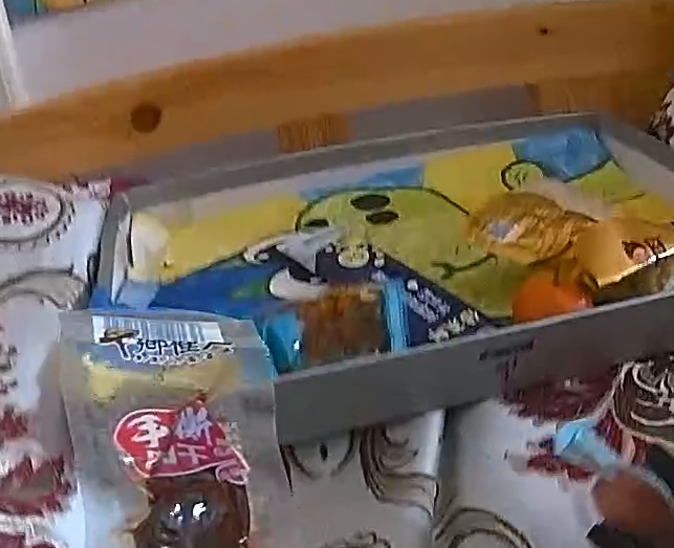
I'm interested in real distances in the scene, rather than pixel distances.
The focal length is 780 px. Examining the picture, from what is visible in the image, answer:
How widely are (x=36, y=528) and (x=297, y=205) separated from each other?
291 mm

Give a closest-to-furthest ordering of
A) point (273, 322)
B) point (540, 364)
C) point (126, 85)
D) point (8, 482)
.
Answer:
point (8, 482) < point (540, 364) < point (273, 322) < point (126, 85)

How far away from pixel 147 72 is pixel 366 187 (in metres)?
0.165

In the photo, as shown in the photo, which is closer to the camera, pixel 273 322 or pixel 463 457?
pixel 463 457

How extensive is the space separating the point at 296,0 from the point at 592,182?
0.249 m

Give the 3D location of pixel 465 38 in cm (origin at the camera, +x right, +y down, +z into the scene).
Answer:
(9.3, -16.4, 52.0)

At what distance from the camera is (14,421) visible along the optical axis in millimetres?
303

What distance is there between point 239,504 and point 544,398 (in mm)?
207

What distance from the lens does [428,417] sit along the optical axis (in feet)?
1.038

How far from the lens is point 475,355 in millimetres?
304

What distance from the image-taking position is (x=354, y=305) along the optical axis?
366mm

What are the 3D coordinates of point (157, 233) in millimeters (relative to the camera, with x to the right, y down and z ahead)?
(-114, -27, 492)

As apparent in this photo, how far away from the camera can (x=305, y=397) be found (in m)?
0.299

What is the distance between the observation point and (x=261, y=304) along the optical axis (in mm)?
412

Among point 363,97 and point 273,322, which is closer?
point 273,322

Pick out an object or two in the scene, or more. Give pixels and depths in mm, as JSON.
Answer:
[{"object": "grey box", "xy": [654, 332], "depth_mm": 322}]

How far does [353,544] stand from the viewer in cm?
26.9

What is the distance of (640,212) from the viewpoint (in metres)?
0.464
